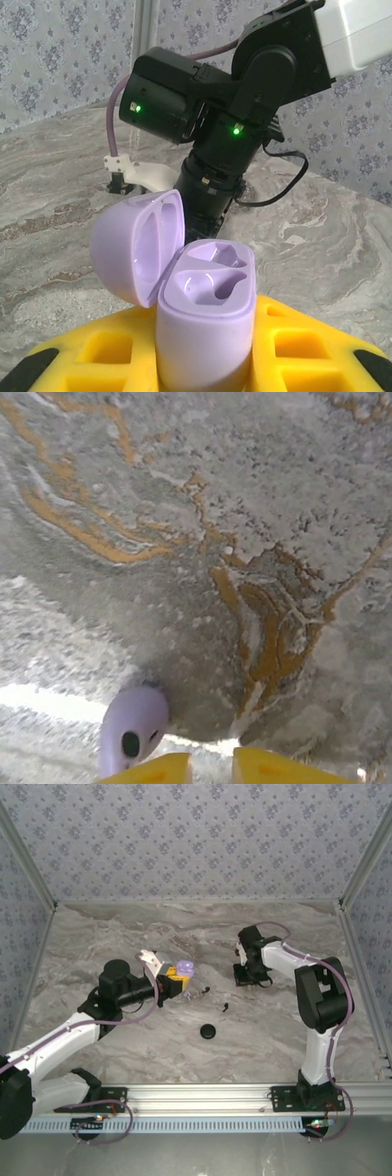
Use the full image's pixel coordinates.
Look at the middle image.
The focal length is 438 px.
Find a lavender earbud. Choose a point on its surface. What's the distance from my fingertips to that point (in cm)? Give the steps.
Where the fingertips would meet: pixel (212, 769), depth ≈ 9.3 cm
Lavender earbud: pixel (133, 729), depth ≈ 8.7 cm
Ahead = object depth - fingertip depth = 8.7 - 9.3 = -0.6 cm
Right of the fingertips ≈ -1.6 cm
Down from the fingertips ≈ -1.0 cm
Distance = √(ahead² + right² + down²) = √((-0.6)² + (-1.6)² + (-1.0)²) = 2.0 cm
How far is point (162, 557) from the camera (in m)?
0.092
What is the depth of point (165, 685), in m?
0.100
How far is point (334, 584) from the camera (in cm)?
8.8
